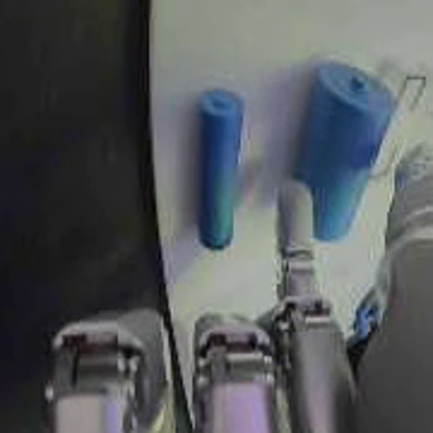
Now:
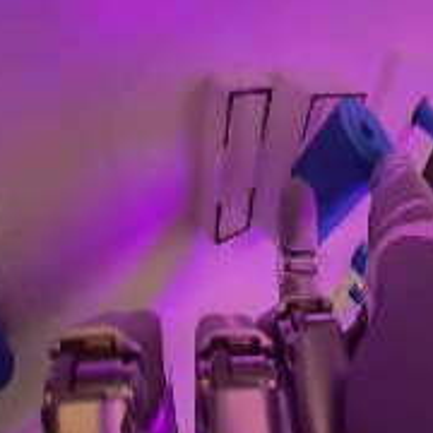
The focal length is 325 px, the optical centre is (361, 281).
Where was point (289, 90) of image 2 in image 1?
[430, 75]
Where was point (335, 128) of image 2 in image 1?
moved
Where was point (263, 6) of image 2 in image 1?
[419, 14]
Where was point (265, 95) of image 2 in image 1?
[417, 76]
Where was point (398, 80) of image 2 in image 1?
out of view
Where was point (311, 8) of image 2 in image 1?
out of view
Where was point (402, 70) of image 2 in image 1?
out of view
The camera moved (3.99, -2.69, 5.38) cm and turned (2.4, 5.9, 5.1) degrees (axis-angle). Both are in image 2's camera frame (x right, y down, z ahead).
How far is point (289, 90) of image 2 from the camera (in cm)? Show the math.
Match in image 1: (430, 75)
Lens distortion: too large to triangulate
Depth ≈ 11.3 cm
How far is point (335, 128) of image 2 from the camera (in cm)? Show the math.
Match in image 1: it moved, so can't triangulate
Depth ≈ 12.5 cm
